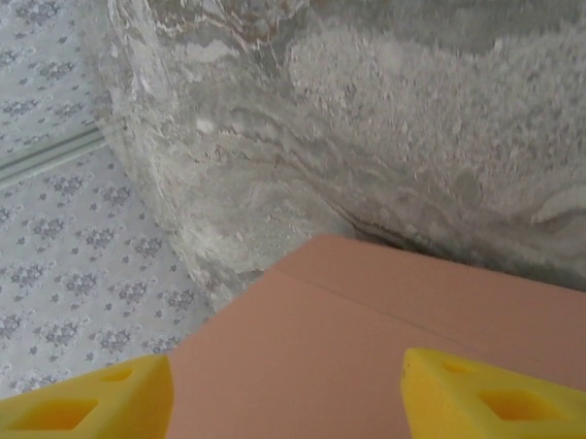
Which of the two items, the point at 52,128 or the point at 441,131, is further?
the point at 52,128

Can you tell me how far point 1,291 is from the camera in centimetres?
64.7

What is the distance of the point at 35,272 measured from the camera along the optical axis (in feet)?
2.20

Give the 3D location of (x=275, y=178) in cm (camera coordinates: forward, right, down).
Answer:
(26.5, -1.1, -2.7)

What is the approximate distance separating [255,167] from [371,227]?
0.11 meters

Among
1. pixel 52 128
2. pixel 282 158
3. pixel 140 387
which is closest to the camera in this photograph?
pixel 140 387

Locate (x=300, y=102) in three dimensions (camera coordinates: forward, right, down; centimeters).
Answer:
(20.2, 0.4, -5.9)

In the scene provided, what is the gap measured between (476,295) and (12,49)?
58.5cm

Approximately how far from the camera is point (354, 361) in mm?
141

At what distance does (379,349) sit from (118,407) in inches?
3.80

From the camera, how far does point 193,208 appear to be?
0.47 m

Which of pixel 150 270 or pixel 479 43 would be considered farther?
pixel 150 270

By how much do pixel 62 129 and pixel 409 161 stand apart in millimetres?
721

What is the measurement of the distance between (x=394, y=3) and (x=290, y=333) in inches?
4.99

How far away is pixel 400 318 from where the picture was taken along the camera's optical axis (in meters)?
0.15

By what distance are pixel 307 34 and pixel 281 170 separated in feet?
0.31

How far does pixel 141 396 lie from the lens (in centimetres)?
7.6

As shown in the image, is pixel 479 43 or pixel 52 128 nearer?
pixel 479 43

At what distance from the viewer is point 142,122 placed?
17.88 inches

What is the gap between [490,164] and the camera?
0.14 metres

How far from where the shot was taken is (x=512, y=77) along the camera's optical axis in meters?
0.12

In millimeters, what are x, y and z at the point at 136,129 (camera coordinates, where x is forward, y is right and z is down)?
(492, -194, -112)

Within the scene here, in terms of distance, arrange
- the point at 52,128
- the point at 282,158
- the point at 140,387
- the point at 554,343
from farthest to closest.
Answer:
1. the point at 52,128
2. the point at 282,158
3. the point at 554,343
4. the point at 140,387
